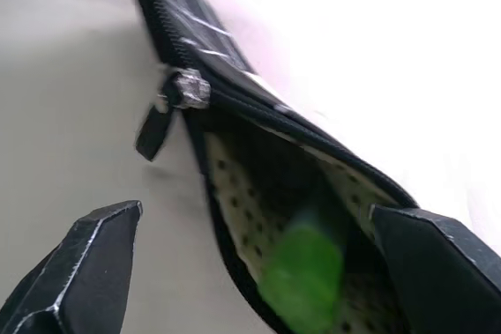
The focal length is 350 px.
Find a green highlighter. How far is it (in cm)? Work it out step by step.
Pixel: (299, 282)
Endpoints: (273, 252), (343, 269)
Span in pixels = √((343 − 273)² + (269 − 252)²) = 72 px
Real span ≈ 2.4 cm
Distance = focal length × real span / span in pixels = 350 × 2.4 / 72 = 11.7 cm
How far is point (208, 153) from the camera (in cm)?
13.3
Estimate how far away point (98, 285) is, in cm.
6.9
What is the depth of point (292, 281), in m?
0.117
